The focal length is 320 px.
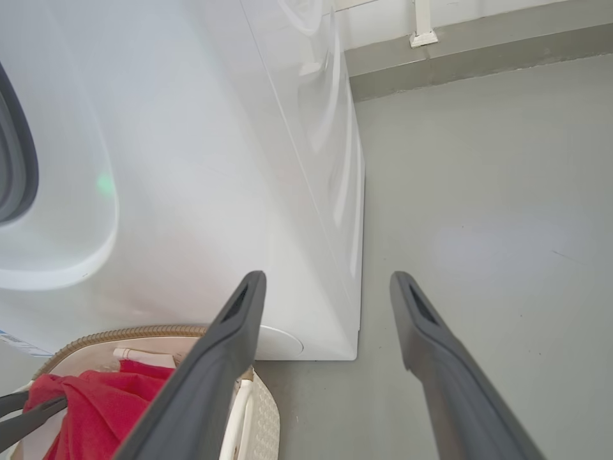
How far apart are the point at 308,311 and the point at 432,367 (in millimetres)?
229

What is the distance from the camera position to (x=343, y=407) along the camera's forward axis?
35.8 cm

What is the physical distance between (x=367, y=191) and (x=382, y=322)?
271mm

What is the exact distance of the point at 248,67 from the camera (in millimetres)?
164

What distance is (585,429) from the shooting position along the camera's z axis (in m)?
0.274

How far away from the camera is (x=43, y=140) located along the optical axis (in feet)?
0.683

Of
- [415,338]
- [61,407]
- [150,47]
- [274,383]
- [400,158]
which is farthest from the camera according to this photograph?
[400,158]

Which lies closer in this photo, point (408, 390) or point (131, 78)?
point (131, 78)

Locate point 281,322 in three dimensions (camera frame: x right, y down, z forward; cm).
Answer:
(-2.5, 9.3, 31.5)

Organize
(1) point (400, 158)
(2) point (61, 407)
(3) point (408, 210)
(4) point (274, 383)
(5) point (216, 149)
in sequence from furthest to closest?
1. (1) point (400, 158)
2. (3) point (408, 210)
3. (4) point (274, 383)
4. (2) point (61, 407)
5. (5) point (216, 149)

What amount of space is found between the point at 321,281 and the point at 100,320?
0.287 metres

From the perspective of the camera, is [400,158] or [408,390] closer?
[408,390]

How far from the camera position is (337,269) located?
31.3cm

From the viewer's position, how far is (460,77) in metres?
0.754

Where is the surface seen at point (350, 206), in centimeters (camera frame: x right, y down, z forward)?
(5.9, -3.2, 41.8)

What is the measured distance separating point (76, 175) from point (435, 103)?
73.4 cm

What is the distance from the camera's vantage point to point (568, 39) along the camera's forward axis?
658 mm

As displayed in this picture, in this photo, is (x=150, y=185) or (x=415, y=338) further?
(x=150, y=185)

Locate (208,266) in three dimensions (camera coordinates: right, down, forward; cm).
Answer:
(-7.9, 3.0, 25.8)

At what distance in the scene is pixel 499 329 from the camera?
1.175 ft

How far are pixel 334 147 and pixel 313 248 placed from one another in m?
0.158

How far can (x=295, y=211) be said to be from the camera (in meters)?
0.215

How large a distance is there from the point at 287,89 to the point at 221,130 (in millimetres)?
78
